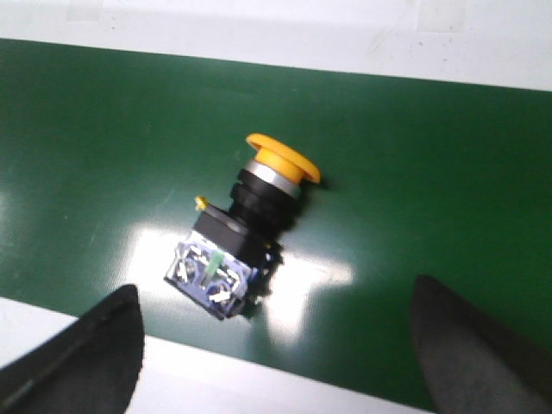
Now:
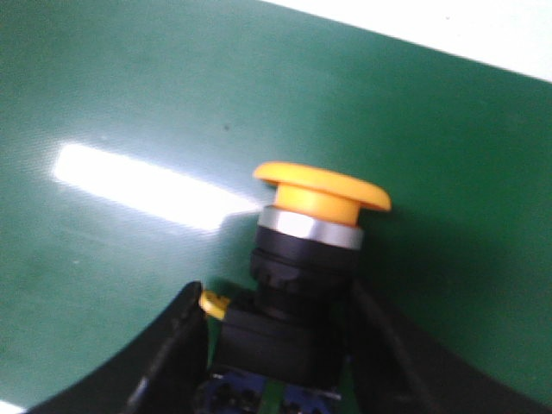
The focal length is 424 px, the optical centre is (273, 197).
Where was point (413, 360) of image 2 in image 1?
on the gripper
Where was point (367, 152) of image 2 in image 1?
[390, 151]
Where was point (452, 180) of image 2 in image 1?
[453, 161]
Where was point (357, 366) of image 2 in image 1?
on the gripper
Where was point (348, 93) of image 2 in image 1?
[371, 115]
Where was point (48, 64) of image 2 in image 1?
[177, 128]
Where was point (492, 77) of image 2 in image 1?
[470, 89]
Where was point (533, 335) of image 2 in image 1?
[534, 261]
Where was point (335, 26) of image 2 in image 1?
[355, 74]
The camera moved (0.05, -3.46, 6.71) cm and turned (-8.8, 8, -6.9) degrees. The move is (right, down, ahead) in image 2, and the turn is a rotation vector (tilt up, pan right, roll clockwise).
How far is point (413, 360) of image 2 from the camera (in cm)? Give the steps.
Match in image 1: it moves with the camera, so can't triangulate
Depth: about 7.5 cm
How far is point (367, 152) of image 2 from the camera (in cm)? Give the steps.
Match in image 1: (390, 151)
Lens distortion: small
With the camera's turn undone = (390, 151) rotated by (8.8, -8, 6.9) degrees = (339, 97)
Disparity in y = 97 - 152 = -55 px
Pixels from centre = 97 - 197 = -100 px
Depth = (focal length * move down - pixels from centre * move ahead) / disparity = (424 * (-3.46) - (-100) * 6.71) / (-55) = (-1467.04 - (-671)) / (-55) = -796.04 / (-55) = 14.5 cm
